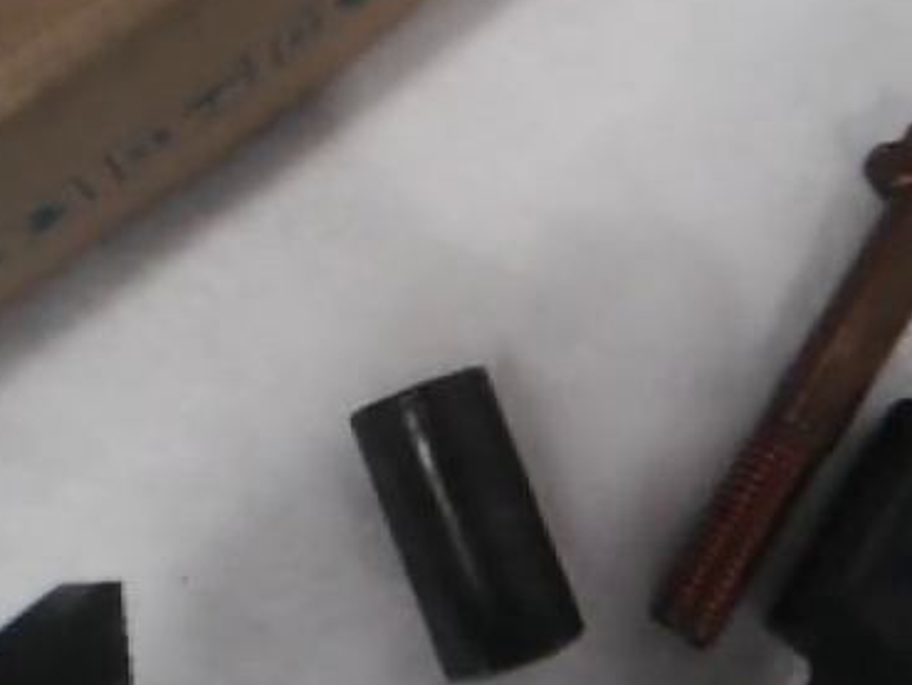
> If the copper bolt @ (841, 369) were shoved to the right across the picture, would it head toward the edge or the middle?
[A] the edge
[B] the middle
A
> Which side of the image centre is crowded by the copper bolt @ (841, 369), right or left?
[A] right
[B] left
A
